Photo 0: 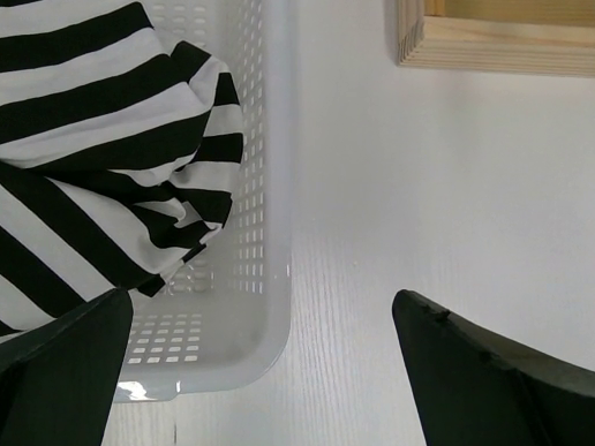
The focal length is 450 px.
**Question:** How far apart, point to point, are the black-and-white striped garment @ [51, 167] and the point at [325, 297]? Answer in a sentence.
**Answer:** Going straight from the black-and-white striped garment @ [51, 167] to the point at [325, 297] covers 214 mm.

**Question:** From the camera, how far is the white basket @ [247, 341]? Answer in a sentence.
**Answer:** The distance between the camera and the white basket @ [247, 341] comes out to 250 mm.

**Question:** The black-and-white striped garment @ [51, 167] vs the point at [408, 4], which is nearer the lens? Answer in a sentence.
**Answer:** From the camera's viewpoint, the closer of the black-and-white striped garment @ [51, 167] and the point at [408, 4] is the black-and-white striped garment @ [51, 167].

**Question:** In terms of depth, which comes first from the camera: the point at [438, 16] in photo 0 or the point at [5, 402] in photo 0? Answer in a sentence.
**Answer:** Looking at the point at [438, 16] in photo 0 and the point at [5, 402] in photo 0, what sits nearer the lens is the point at [5, 402] in photo 0.

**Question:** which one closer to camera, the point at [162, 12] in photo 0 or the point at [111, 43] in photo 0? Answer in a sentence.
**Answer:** From the camera's viewpoint, the closer of the point at [162, 12] in photo 0 and the point at [111, 43] in photo 0 is the point at [111, 43] in photo 0.

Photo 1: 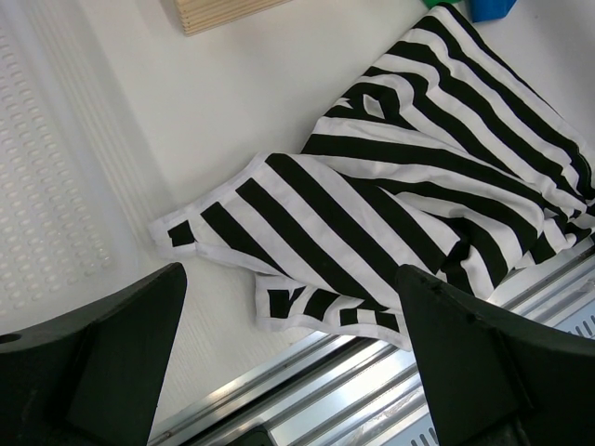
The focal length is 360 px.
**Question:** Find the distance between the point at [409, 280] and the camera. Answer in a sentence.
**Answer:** From where the picture was taken, the point at [409, 280] is about 139 mm away.

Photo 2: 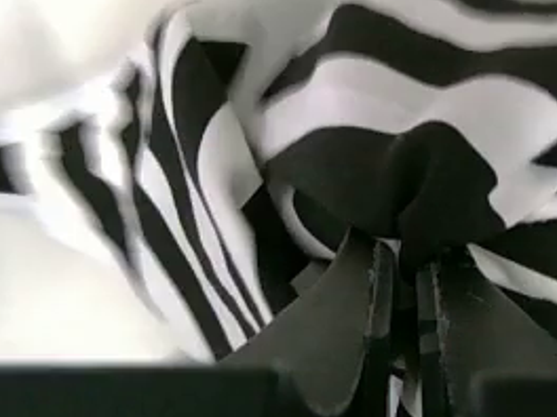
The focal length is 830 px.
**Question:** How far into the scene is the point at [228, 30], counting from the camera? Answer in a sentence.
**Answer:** The image puts the point at [228, 30] at a depth of 351 mm.

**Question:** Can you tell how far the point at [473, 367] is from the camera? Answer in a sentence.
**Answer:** The point at [473, 367] is at a depth of 79 mm.

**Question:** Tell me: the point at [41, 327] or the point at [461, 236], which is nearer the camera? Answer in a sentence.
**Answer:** Of the two, the point at [41, 327] and the point at [461, 236], the one nearest the camera is the point at [461, 236].

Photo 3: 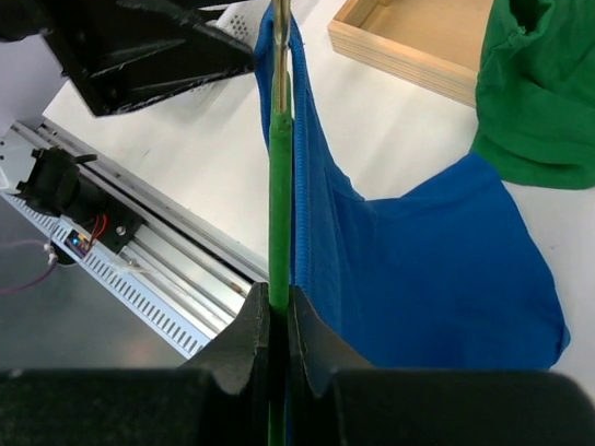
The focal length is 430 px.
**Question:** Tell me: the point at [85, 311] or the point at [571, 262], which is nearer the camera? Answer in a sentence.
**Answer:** Of the point at [571, 262] and the point at [85, 311], the one nearer the lens is the point at [571, 262].

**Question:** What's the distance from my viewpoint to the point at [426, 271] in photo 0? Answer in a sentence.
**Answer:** Measured from the camera, the point at [426, 271] in photo 0 is 368 mm away.

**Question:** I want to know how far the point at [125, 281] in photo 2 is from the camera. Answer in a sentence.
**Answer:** By my estimate, the point at [125, 281] in photo 2 is 366 mm from the camera.

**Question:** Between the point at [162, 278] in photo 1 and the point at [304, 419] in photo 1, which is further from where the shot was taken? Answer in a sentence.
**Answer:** Ranking the point at [304, 419] in photo 1 and the point at [162, 278] in photo 1 by depth, the farther comes out as the point at [304, 419] in photo 1.

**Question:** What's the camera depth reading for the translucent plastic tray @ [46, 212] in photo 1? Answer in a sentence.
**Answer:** Seen from the camera, the translucent plastic tray @ [46, 212] in photo 1 lies at a depth of 330 mm.

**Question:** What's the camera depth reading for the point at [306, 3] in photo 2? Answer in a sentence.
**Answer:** The point at [306, 3] in photo 2 appears at a camera distance of 347 mm.

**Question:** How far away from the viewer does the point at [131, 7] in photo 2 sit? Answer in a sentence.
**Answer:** Seen from the camera, the point at [131, 7] in photo 2 lies at a depth of 363 mm.

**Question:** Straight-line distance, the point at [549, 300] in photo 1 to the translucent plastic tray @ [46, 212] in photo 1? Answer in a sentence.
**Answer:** The segment joining the point at [549, 300] in photo 1 and the translucent plastic tray @ [46, 212] in photo 1 has a length of 519 mm.

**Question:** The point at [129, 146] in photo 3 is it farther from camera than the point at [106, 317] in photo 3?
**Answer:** Yes.

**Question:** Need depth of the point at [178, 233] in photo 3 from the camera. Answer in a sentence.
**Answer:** The depth of the point at [178, 233] in photo 3 is 635 mm.

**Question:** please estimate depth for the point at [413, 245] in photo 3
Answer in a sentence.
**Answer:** The camera depth at the point at [413, 245] in photo 3 is 525 mm.

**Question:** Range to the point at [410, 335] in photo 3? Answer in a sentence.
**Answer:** By my estimate, the point at [410, 335] in photo 3 is 499 mm from the camera.

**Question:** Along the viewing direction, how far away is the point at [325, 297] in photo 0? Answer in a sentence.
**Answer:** The distance between the lens and the point at [325, 297] in photo 0 is 352 mm.

